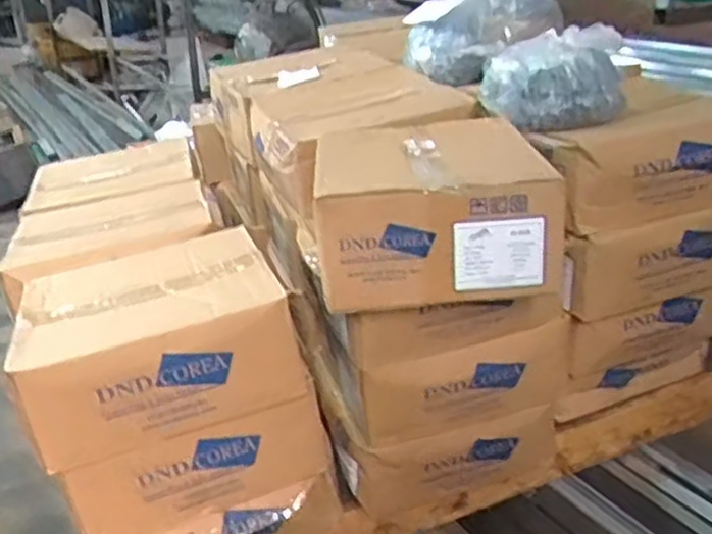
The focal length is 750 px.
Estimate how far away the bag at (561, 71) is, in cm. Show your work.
Endpoints: (478, 88), (622, 88)
True span ≈ 22.4 cm
Span in pixels = 622 - 478 = 144 px
Distance from the camera = focal length × true span / span in pixels = 750 × 22.4 / 144 = 116.7 cm
